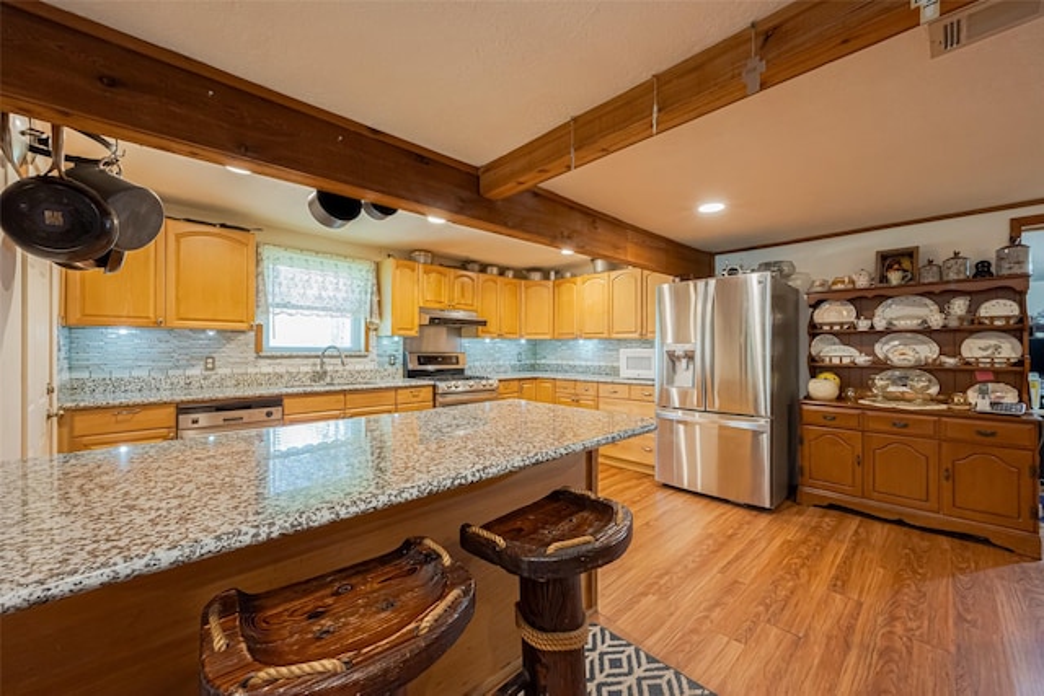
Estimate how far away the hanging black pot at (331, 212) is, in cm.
216.0
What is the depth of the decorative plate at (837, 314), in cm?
360.7
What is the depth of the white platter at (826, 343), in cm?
375.2
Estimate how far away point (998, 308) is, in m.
2.941
